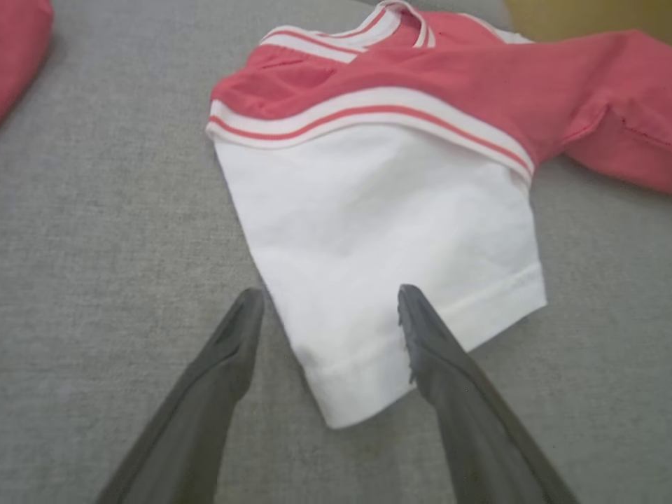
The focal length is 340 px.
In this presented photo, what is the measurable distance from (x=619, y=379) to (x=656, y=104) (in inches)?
6.84

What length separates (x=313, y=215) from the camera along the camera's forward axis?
0.405ft

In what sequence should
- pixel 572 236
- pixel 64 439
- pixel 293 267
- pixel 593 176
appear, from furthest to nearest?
pixel 593 176 → pixel 572 236 → pixel 293 267 → pixel 64 439

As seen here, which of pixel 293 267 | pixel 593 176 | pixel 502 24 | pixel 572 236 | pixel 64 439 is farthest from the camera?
pixel 502 24

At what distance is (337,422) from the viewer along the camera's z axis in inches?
3.77

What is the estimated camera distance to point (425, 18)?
27.9 centimetres

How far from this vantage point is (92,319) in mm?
95

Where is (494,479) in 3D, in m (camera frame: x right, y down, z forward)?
(0.026, 0.037, 0.054)

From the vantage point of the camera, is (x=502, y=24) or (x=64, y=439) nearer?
(x=64, y=439)

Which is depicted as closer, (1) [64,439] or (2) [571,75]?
(1) [64,439]

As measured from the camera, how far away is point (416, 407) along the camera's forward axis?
109 mm

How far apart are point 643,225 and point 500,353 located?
15.0 cm

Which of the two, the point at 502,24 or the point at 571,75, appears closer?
the point at 571,75

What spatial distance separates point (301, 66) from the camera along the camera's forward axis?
16.3 cm

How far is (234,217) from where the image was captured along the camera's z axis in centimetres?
12.5

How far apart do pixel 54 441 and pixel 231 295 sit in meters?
0.058

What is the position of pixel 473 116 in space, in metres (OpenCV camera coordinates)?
(0.057, -0.056, 0.144)

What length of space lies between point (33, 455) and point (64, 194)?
0.260 feet

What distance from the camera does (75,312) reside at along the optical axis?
0.095 m

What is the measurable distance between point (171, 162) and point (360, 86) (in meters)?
0.079

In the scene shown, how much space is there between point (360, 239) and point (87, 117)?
0.380 ft

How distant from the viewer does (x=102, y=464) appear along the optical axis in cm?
8.0

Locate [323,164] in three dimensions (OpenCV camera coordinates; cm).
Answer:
(-0.5, -3.3, 13.0)
